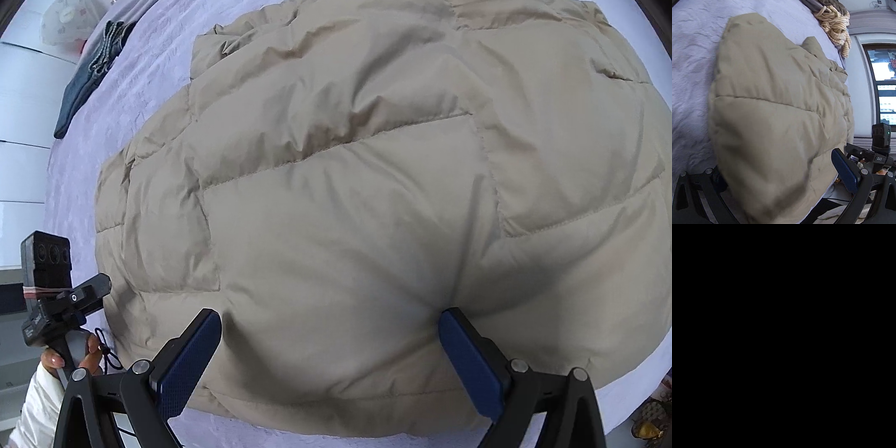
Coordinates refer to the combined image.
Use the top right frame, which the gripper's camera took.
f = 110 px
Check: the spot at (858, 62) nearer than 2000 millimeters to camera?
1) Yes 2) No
1

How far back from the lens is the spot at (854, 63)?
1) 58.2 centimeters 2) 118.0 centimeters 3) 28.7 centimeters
2

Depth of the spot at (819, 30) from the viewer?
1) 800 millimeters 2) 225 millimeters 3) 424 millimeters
3

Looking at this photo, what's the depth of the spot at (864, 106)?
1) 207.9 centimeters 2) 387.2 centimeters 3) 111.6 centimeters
3

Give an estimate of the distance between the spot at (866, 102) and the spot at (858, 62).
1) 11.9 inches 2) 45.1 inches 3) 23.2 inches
3

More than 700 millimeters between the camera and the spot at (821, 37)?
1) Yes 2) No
2

